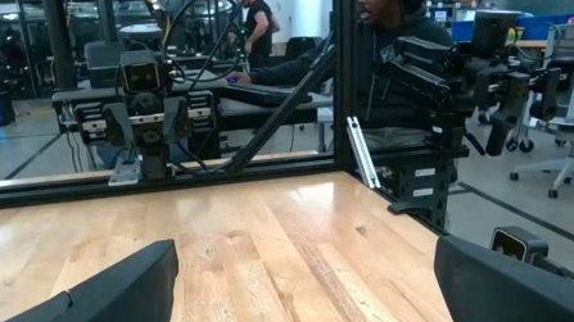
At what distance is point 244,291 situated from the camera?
1.429 ft

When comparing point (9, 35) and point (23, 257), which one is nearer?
point (23, 257)

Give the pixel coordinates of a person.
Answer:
[396,1]

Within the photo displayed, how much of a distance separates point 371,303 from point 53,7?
1.103 m

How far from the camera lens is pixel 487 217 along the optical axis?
8.247 feet

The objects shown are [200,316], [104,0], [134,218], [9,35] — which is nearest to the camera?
[200,316]

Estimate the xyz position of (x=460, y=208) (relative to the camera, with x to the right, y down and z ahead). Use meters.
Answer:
(1.093, 0.303, 2.655)

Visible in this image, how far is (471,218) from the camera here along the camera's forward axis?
2.500 meters

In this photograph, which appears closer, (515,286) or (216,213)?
(515,286)

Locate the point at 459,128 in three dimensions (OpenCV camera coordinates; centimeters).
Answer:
(36.0, -6.6, 89.0)

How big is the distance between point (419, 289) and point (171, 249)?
0.389m

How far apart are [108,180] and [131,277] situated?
76.9 cm

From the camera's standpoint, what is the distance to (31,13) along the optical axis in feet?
16.281

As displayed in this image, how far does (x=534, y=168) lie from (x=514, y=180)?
0.673 ft

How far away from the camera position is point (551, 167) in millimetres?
3097

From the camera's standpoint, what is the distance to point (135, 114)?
22.02 inches

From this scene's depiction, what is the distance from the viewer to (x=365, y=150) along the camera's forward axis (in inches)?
30.72

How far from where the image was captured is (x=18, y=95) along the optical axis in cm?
509.1
